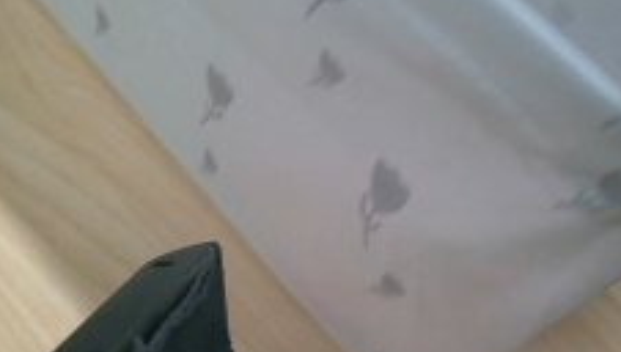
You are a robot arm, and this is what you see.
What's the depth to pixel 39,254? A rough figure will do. 0.29 m, roughly.
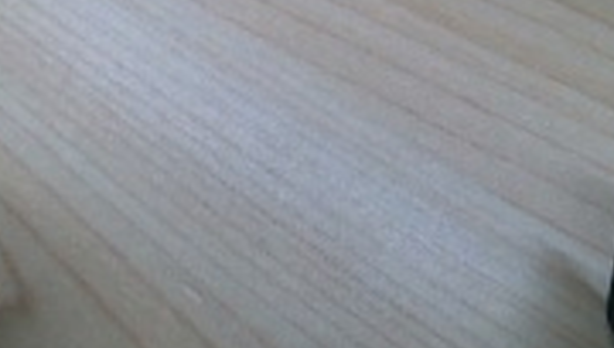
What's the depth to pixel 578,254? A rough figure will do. 0.11 m, roughly.
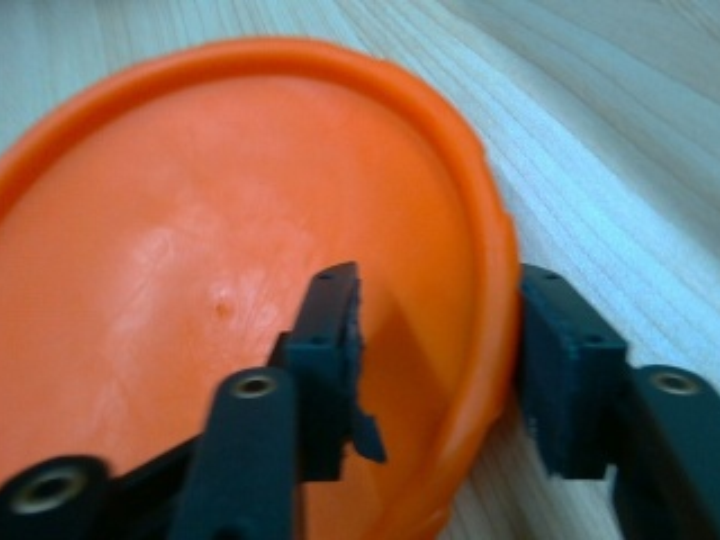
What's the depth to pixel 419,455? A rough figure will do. 0.09 m, roughly.
